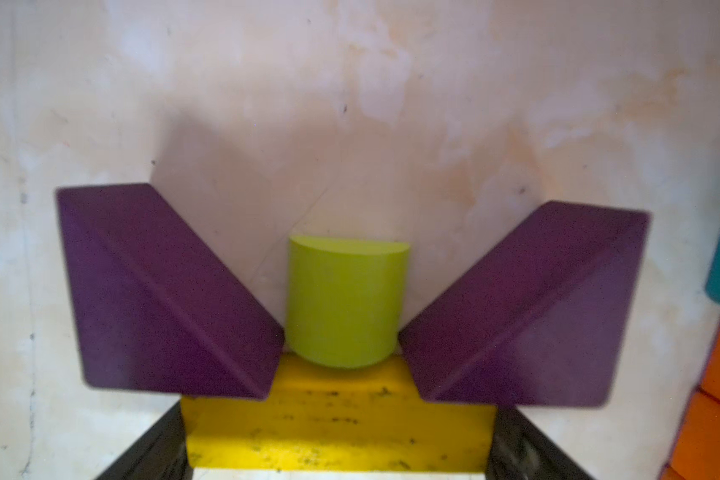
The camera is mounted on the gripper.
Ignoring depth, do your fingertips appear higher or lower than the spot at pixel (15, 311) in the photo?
lower
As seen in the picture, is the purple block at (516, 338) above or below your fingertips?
above
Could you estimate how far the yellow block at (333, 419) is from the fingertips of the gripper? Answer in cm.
1.9 centimetres
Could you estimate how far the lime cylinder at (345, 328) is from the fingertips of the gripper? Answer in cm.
3.9 centimetres
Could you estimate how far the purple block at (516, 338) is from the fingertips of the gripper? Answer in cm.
6.2 centimetres
